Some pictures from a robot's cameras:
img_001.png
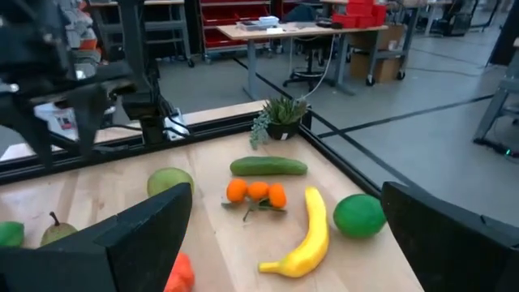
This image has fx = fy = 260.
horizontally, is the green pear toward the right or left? left
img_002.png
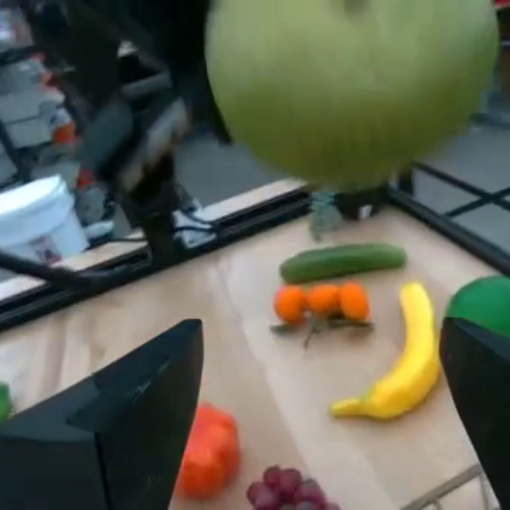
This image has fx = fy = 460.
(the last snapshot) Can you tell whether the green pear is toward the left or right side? right
